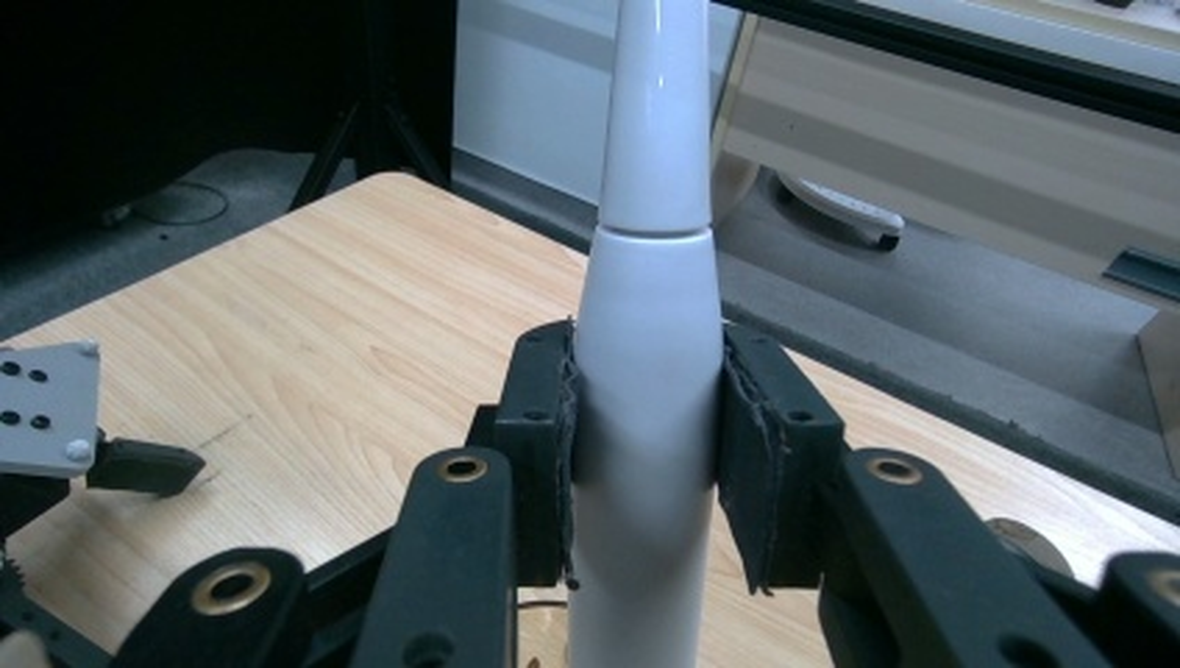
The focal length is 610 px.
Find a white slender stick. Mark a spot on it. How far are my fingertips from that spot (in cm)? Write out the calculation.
Where the fingertips would meet: pixel (636, 368), depth ≈ 11.2 cm
White slender stick: pixel (649, 318), depth ≈ 8.4 cm
Forward = object depth − fingertip depth = 8.4 − 11.2 = -2.8 cm
Right of the fingertips ≈ 0.0 cm
Down from the fingertips ≈ -0.9 cm
Straight-line distance = √(forward² + right² + down²) = √((-2.8)² + 0.0² + (-0.9)²) = 2.9 cm
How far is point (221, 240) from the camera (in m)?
1.29
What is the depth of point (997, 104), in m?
1.02
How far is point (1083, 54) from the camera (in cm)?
87.9
